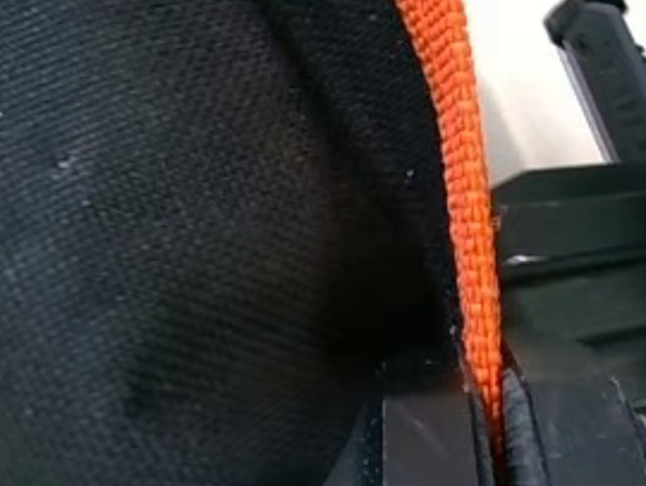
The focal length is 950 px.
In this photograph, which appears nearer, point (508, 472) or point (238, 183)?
point (508, 472)

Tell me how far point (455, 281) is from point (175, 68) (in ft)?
0.117

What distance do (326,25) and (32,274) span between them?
0.039 m

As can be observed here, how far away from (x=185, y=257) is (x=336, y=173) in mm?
19

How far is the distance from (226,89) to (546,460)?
0.051 metres

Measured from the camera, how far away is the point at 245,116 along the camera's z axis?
9.8 centimetres

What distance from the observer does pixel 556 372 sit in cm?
7.8

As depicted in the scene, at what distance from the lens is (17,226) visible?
92 mm

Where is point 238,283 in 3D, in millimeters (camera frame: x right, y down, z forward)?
(-8, 4, 94)

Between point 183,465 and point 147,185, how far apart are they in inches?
1.07

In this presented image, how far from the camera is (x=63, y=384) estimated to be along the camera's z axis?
3.51 inches

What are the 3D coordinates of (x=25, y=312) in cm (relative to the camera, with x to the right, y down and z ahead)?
(-2.8, 0.7, 9.0)

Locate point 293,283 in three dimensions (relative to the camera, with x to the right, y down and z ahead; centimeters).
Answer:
(-0.3, 0.4, 9.6)

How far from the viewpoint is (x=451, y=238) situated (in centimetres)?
9.5

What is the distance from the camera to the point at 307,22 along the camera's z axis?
10.1 cm

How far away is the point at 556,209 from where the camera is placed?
123 millimetres

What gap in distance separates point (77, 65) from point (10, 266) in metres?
0.021

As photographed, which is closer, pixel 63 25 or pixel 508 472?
pixel 508 472

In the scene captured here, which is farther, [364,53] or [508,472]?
[364,53]

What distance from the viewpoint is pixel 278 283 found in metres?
0.096

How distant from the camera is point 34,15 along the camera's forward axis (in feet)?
0.316
